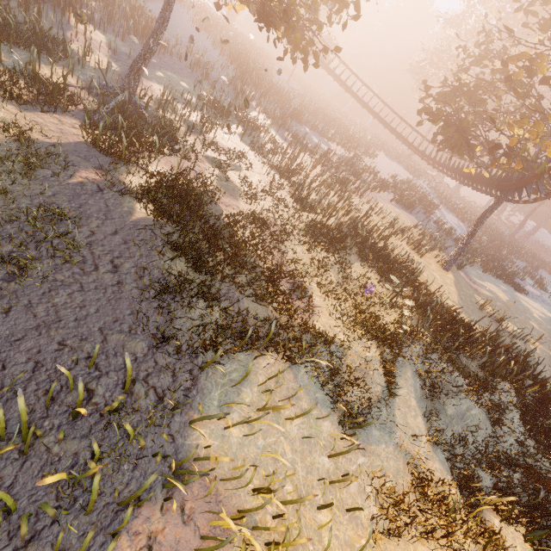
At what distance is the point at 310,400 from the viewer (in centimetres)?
831

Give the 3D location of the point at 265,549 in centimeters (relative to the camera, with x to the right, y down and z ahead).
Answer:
(-20, 556, 558)

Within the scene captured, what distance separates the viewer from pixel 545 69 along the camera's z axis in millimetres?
13312

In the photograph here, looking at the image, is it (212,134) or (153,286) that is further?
(212,134)

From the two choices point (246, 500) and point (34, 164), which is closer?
point (246, 500)

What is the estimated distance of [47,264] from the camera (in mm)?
6531

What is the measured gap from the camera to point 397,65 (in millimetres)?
69438

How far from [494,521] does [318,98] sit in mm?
58149

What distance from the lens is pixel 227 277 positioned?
9.14 meters

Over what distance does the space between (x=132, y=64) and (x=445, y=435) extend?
20568mm

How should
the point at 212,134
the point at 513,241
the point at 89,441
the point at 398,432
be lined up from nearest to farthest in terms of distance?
the point at 89,441 → the point at 398,432 → the point at 212,134 → the point at 513,241

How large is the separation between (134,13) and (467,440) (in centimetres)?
3074

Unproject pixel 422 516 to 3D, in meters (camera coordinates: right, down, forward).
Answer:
(3.94, 6.46, 7.39)

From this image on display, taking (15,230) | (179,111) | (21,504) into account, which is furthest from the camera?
(179,111)

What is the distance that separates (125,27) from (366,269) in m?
21.3

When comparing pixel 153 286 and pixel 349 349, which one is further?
pixel 349 349

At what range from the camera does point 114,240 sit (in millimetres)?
8008

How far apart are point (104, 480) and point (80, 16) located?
14.2 metres

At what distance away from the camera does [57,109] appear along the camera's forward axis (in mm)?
10594

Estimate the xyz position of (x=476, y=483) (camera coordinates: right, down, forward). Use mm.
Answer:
(6647, 6875, 9109)

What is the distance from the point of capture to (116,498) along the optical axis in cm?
407

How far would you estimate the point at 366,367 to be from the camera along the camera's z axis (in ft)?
32.2

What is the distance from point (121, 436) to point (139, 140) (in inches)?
461
